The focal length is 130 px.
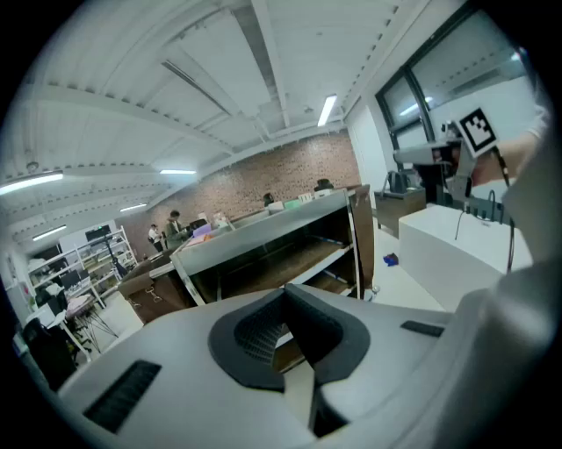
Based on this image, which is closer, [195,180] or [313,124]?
[313,124]

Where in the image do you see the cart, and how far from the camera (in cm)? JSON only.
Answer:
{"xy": [262, 232], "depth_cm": 44.2}

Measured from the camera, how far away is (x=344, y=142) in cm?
334.5

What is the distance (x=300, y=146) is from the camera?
349.5cm

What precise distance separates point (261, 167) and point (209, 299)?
12.744 feet

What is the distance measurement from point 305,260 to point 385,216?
7.121 ft

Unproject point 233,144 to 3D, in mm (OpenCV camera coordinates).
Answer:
(-1404, -2263, 3333)

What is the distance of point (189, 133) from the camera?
1879mm

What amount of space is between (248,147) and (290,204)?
3.832 meters

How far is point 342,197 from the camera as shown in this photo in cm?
59.5

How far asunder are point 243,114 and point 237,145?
1453mm

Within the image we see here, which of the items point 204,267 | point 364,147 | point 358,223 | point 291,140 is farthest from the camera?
point 291,140

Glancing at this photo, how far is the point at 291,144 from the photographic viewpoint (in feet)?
11.510

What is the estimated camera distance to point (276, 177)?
12.449ft

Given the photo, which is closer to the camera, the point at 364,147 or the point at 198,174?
the point at 364,147

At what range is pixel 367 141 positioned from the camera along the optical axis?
8.390 ft

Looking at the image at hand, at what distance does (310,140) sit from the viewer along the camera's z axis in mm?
3432

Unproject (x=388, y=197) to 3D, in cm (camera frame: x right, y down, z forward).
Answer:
(171.1, -41.0, 178.0)
